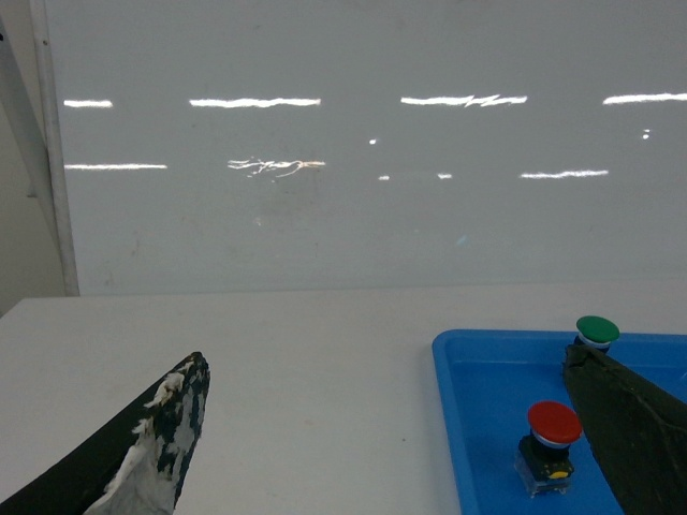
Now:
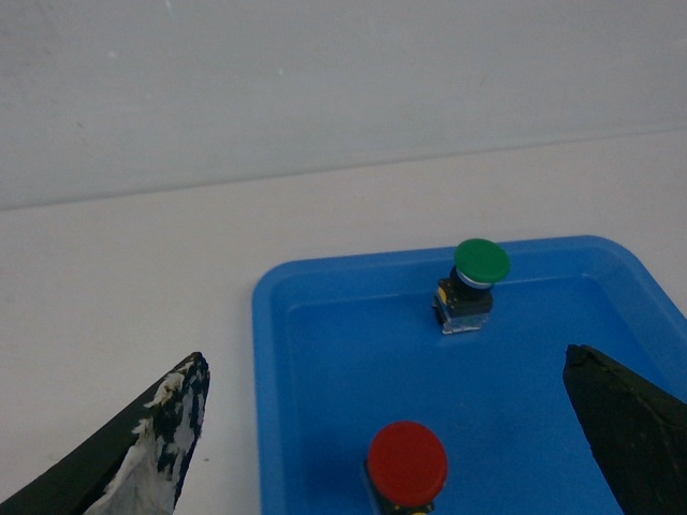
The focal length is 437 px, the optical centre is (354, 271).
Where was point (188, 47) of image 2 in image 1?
[389, 201]
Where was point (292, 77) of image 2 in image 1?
[451, 220]
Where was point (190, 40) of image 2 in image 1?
[391, 197]
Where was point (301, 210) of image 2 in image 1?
[454, 307]
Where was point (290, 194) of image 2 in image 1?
[445, 296]
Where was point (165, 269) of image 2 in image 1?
[365, 333]
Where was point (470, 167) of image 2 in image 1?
[584, 288]
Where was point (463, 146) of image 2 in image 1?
[577, 274]
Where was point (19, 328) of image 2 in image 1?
[280, 356]
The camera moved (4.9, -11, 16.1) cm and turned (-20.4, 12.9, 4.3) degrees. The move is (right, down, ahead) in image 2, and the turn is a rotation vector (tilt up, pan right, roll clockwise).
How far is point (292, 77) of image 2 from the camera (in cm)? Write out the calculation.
In image 1: (451, 220)
Lens distortion: small
Without the rotation = (451, 220) rotated by (20.4, -12.9, -4.3) degrees = (345, 47)
Shift in x = 345 − 292 = 53 px
Pixels from centre = 345 − 354 = -9 px
Depth = (focal length × move right − pixels from centre × move ahead) / shift = (437 × 4.9 − (-9) × 16.1) / 53 = (2141.3 − (-144.9)) / 53 = 2286.2 / 53 = 43.1 cm
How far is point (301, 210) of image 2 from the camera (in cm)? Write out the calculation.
In image 1: (454, 307)
Lens distortion: small
Without the rotation = (454, 307) rotated by (20.4, -12.9, -4.3) degrees = (351, 145)
Shift in y = 145 − 210 = -65 px
Pixels from centre = 145 − 271 = -126 px
Depth = (focal length × move down − pixels from centre × move ahead) / shift = (437 × (-11) − (-126) × 16.1) / (-65) = (-4807 − (-2028.6)) / (-65) = -2778.4 / (-65) = 42.7 cm
